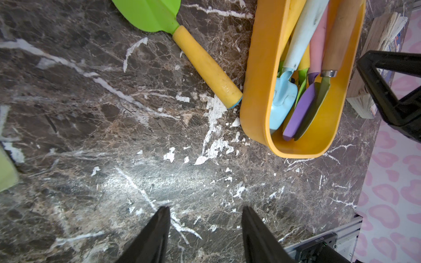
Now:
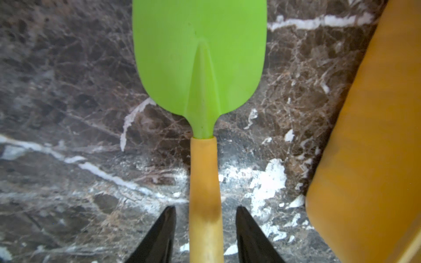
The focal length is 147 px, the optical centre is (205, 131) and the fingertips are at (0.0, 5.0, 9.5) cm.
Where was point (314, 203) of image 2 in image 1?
[246, 117]
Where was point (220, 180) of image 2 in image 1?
[187, 101]
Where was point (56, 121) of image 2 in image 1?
[81, 45]
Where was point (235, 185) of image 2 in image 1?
[197, 106]
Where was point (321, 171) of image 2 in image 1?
[245, 93]
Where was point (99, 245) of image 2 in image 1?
[102, 150]
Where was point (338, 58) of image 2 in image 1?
[241, 33]
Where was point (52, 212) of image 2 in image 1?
[67, 116]
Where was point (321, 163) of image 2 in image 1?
[244, 90]
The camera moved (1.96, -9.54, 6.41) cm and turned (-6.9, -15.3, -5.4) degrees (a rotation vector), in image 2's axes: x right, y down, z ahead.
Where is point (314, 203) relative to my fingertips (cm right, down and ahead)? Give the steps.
Same point in image 1: (246, 117)
Lens distortion: small
Corrected for the turn = (246, 117) rotated by (6.9, 15.3, 5.4) degrees = (297, 102)
Disparity in y = 102 - 203 = -101 px
Pixels from centre = 102 - 131 = -29 px
Depth = (focal length * move down - pixels from centre * move ahead) / disparity = (147 * (-9.54) - (-29) * 6.41) / (-101) = (-1402.38 - (-185.89)) / (-101) = -1216.49 / (-101) = 12.0 cm
Right of the camera ≈ 9.0 cm
Down from the camera ≈ 5.5 cm
From the fingertips = (right, down, depth) - fingertips = (9.0, 5.5, 12.0) - (0.0, 5.0, 9.5) = (9.0, 0.5, 2.5) cm
Would the fingertips close on that exact spot? no
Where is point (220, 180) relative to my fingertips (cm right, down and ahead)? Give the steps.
Same point in image 1: (187, 101)
Lens distortion: small
Corrected for the turn = (187, 101) rotated by (6.9, 15.3, 5.4) degrees = (230, 82)
Disparity in y = 82 - 180 = -98 px
Pixels from centre = 82 - 131 = -49 px
Depth = (focal length * move down - pixels from centre * move ahead) / disparity = (147 * (-9.54) - (-49) * 6.41) / (-98) = (-1402.38 - (-314.09)) / (-98) = -1088.29 / (-98) = 11.1 cm
Right of the camera ≈ 1.1 cm
Down from the camera ≈ 3.5 cm
From the fingertips = (right, down, depth) - fingertips = (1.1, 3.5, 11.1) - (0.0, 5.0, 9.5) = (1.1, -1.5, 1.6) cm
Would the fingertips close on that exact spot? no
